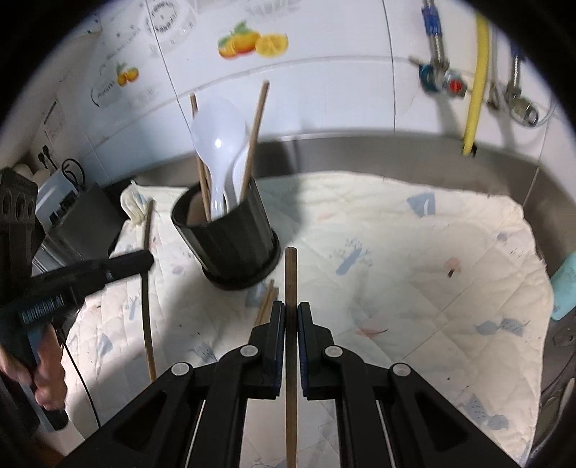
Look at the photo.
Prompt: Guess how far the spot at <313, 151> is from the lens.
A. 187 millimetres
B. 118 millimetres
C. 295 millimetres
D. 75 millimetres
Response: C

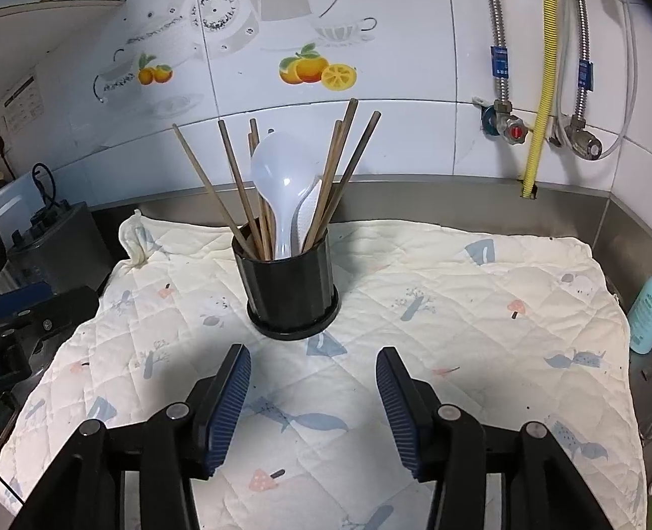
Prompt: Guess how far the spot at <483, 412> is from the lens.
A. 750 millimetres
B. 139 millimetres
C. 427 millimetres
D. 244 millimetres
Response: D

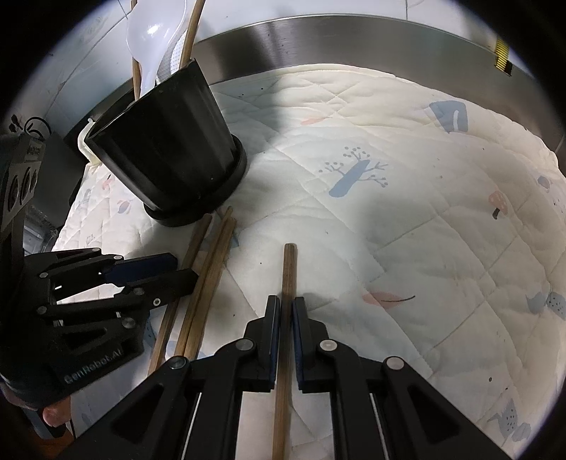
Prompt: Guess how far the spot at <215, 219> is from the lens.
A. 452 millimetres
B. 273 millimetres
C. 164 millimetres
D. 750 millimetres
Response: C

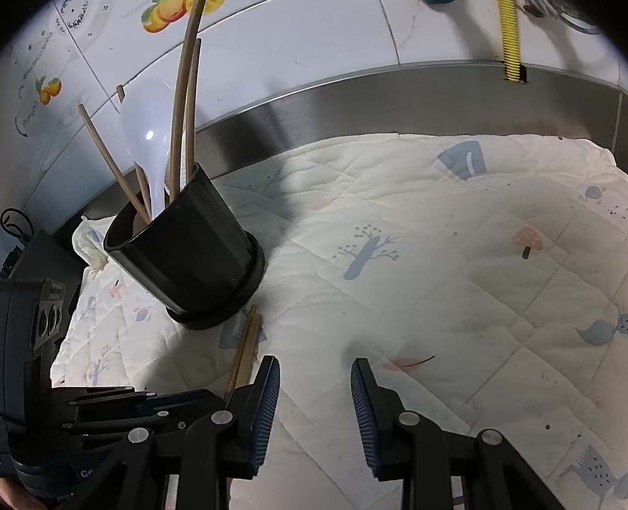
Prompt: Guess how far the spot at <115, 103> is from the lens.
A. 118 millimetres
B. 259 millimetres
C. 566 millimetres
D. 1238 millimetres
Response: B

